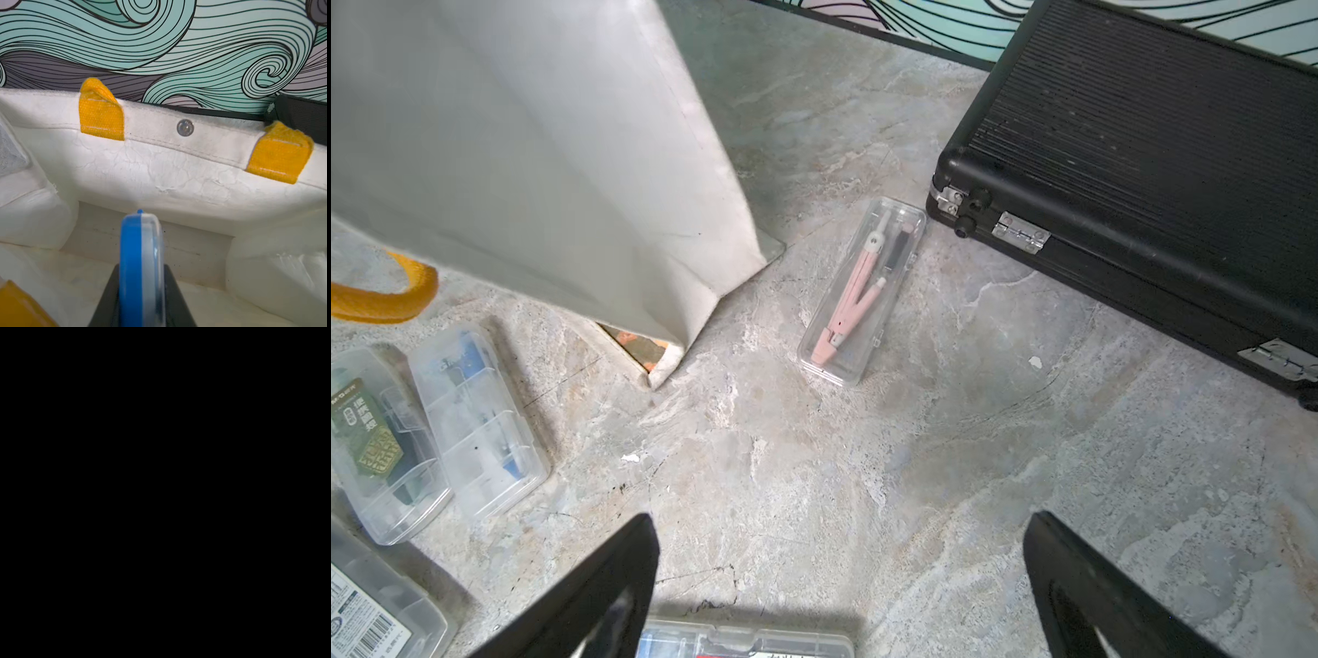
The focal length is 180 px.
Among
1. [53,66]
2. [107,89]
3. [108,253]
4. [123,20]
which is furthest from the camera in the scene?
[53,66]

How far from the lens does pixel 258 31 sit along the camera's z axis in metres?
0.363

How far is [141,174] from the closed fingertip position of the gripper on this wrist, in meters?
0.088

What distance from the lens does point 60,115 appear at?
5.49 inches

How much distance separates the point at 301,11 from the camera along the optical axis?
0.344 metres

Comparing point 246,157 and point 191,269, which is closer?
point 246,157

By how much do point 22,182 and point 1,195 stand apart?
13 millimetres

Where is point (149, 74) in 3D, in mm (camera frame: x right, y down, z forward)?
(-34, -185, 410)

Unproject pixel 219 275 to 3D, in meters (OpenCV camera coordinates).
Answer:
(0.080, 0.154, 0.277)

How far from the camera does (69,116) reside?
0.142 meters

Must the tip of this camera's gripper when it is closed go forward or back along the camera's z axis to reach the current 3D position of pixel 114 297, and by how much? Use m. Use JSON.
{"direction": "back", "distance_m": 0.025}

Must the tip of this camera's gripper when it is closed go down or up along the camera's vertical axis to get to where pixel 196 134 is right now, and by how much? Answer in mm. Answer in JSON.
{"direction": "up", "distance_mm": 73}

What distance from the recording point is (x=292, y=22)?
0.356 m

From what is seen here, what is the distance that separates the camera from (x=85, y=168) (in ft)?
0.558

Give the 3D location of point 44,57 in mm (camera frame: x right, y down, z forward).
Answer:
(-253, -212, 366)

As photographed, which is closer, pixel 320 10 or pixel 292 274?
pixel 292 274

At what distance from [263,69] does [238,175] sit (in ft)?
1.202

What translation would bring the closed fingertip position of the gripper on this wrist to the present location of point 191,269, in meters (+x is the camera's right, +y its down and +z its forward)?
(0.051, 0.094, 0.179)

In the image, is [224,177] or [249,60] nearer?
[224,177]

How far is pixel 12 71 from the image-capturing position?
0.383m

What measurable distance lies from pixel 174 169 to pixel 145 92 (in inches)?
12.97

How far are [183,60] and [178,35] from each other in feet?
0.155

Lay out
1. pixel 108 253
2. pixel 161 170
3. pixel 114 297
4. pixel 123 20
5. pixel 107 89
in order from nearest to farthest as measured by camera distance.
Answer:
pixel 114 297 → pixel 107 89 → pixel 161 170 → pixel 108 253 → pixel 123 20

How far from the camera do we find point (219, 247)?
11.56 inches

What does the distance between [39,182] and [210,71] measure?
15.97 inches

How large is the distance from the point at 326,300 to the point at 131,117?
0.617 feet

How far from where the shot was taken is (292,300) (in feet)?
0.555
